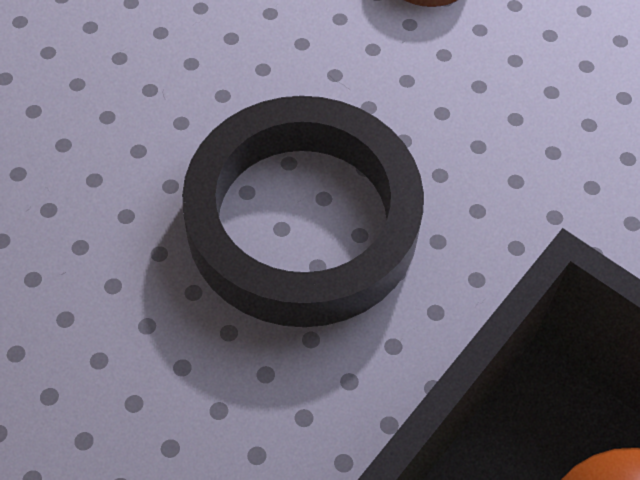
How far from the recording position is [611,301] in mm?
416

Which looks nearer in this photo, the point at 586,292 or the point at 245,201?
the point at 586,292

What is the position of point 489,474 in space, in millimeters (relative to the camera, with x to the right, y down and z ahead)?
(68, 94, 449)

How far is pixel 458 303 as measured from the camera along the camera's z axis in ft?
1.604

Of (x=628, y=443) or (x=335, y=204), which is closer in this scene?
(x=628, y=443)

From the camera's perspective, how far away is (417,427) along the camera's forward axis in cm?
38.2

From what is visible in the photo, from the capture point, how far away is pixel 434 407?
38.6 cm

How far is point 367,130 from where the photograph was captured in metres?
0.503

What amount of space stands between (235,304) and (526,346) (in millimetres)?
125

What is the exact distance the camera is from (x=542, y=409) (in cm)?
46.3

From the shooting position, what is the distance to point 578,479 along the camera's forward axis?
1.303 ft

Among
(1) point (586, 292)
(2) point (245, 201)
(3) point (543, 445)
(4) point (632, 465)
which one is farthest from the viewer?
(2) point (245, 201)

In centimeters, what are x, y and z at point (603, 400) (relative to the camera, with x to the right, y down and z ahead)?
(11.8, 6.7, 46.6)

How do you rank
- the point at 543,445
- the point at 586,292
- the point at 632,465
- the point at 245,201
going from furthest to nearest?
the point at 245,201
the point at 543,445
the point at 586,292
the point at 632,465

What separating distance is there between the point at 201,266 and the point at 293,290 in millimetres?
46

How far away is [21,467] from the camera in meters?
0.449

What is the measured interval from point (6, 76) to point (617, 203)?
29.6cm

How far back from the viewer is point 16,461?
450 millimetres

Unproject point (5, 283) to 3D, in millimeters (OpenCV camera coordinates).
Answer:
(-137, 19, 488)

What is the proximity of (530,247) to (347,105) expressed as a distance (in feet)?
0.343

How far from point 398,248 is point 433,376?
0.183 feet

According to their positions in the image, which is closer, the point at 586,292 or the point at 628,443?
the point at 586,292

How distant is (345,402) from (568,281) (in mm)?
106
